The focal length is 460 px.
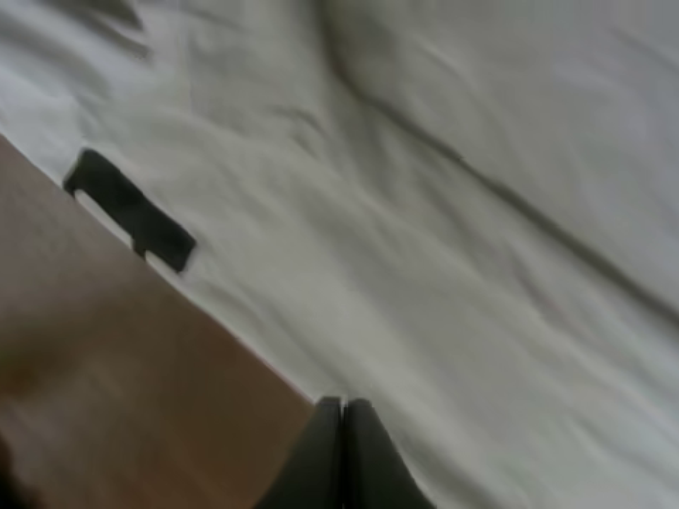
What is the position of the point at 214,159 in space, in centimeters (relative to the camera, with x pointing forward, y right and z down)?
(22.6, -6.2, -4.7)

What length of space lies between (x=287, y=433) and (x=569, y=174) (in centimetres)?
18.0

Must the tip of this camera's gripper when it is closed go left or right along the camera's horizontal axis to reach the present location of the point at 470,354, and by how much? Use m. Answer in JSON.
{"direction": "right", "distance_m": 0.056}

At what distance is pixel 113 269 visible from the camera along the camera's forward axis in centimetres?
26.0

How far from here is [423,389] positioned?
208mm

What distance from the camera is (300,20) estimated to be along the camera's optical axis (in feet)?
0.653

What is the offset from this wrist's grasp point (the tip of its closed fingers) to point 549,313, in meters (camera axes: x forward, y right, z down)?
(0.089, 0.084, -0.011)

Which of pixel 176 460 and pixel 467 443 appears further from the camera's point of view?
pixel 176 460

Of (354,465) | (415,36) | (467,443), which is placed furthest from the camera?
(467,443)

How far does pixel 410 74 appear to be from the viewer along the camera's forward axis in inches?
7.37

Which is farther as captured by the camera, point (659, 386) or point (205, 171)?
point (205, 171)

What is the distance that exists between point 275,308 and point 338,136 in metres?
0.089

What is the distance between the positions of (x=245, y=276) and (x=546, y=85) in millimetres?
157

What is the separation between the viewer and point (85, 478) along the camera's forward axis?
300 millimetres

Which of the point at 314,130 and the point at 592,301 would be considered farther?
the point at 314,130

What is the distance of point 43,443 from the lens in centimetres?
31.0

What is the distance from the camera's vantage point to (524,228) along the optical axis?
18.2 cm

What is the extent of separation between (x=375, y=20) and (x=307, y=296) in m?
0.125

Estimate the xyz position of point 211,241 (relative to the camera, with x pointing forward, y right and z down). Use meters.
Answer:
(0.235, -0.065, -0.007)

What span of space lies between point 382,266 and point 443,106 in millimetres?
72

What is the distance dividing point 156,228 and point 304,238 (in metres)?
0.086

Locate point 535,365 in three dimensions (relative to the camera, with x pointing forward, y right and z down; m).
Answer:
(0.189, 0.081, 0.046)

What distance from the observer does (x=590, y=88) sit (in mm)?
166

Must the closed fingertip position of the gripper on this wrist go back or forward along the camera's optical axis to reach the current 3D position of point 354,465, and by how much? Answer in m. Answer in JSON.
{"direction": "back", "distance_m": 0.030}

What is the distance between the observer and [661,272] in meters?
0.168

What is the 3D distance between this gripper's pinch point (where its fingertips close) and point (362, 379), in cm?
12.6

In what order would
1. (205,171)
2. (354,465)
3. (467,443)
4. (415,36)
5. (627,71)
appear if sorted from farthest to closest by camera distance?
(205,171) → (467,443) → (415,36) → (627,71) → (354,465)
